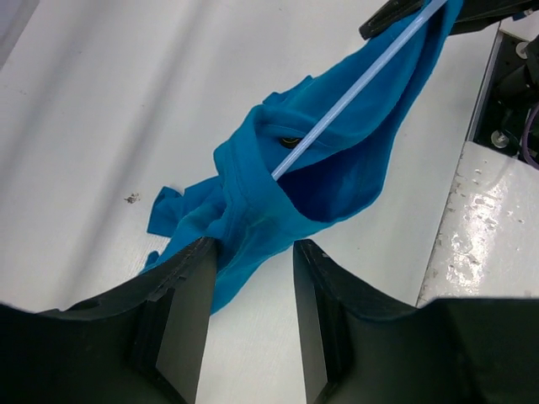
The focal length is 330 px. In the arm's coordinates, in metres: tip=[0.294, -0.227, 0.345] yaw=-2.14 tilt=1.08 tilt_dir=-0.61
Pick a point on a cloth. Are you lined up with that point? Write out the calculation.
Cloth: pixel (257, 215)
Where the gripper would land, going straight down: (253, 245)
Gap right in the image ≈ 0.001 m
Gap up in the image ≈ 0.013 m
Image right, in the arm's axes = (cos(yaw), sin(yaw)) = (cos(-2.14), sin(-2.14)) = (-0.539, -0.842)
Image up, in the arm's axes = (-sin(yaw), cos(yaw)) = (0.842, -0.539)
Move = gap right * image right + gap up * image up = 0.001 * (-0.539, -0.842) + 0.013 * (0.842, -0.539) = (0.010, -0.008) m
Goal = tip + move = (0.294, -0.227) + (0.010, -0.008) = (0.304, -0.235) m
Length of the move = sqrt(0.010^2 + (-0.008)^2) = 0.013 m
Lined up (within 0.02 m)? 0.013 < 0.02, so yes
